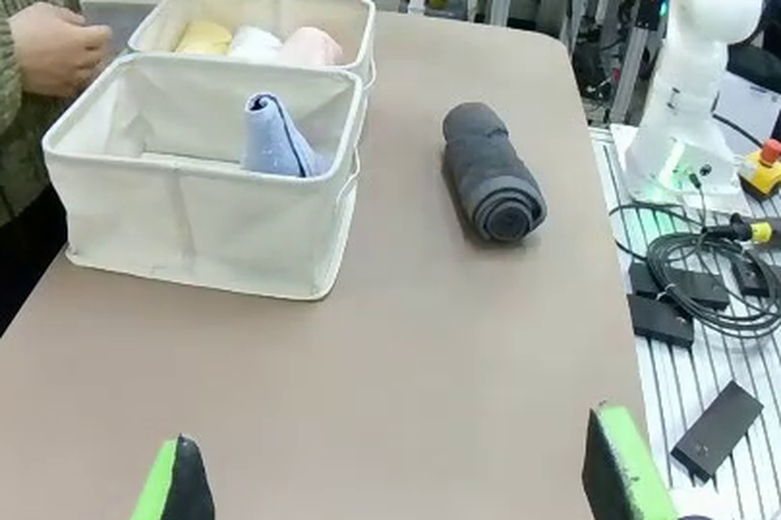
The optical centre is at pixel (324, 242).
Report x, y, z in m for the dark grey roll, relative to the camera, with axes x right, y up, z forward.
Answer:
(0.181, 0.049, 0.701)
